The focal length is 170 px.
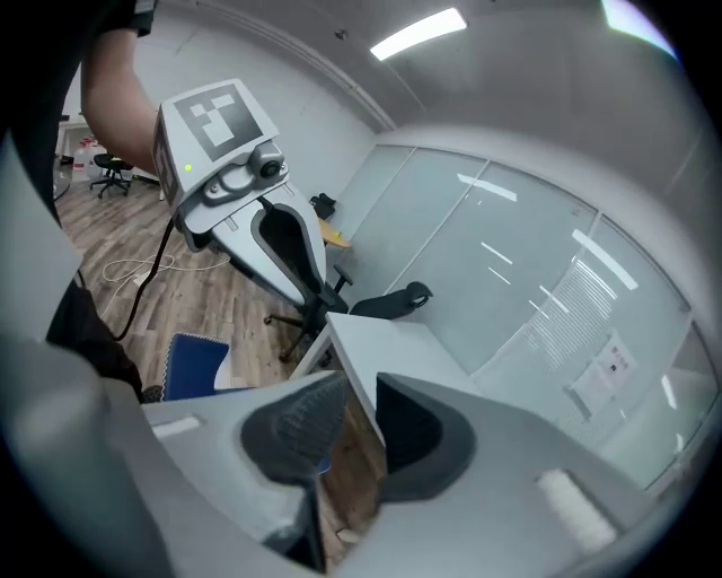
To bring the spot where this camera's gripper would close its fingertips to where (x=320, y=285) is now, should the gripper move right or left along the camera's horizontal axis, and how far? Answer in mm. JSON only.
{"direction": "left", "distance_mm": 35}

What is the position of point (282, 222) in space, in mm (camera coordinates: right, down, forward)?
(-84, -70, 162)

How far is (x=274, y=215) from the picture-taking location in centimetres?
14.9

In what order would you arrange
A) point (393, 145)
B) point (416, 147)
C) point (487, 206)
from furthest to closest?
point (393, 145) > point (416, 147) > point (487, 206)

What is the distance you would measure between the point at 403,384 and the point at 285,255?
0.175 metres

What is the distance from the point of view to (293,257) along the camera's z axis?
0.182 meters

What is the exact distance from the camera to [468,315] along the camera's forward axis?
122.3 cm

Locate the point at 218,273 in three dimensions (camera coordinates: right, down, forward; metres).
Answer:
(-1.397, -0.153, 1.350)

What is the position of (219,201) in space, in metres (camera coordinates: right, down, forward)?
(-0.105, -0.064, 0.094)

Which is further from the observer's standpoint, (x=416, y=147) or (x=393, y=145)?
(x=393, y=145)

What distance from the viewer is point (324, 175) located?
8.897ft

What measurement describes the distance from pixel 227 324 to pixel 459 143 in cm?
298.2

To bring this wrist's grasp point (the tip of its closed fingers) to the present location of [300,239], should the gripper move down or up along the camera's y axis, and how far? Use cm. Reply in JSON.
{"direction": "up", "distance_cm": 10.4}

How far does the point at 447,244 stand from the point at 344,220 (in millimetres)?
1797

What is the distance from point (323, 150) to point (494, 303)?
10.893 feet

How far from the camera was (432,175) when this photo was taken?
1.689m

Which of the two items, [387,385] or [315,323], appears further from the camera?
[315,323]

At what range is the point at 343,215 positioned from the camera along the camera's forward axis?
274.8 centimetres

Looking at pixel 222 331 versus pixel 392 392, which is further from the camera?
pixel 222 331

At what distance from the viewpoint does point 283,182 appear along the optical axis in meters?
0.140

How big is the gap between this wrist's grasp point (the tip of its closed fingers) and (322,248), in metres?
0.122

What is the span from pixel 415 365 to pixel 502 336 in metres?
0.786

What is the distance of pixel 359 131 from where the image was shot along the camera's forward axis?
7.930 ft

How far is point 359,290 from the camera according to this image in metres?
2.124

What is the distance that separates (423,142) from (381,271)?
1934 millimetres

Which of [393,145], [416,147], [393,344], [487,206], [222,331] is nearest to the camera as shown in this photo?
[393,344]

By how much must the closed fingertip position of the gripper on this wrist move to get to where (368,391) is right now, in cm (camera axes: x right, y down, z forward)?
(2.5, 27.6, 39.5)
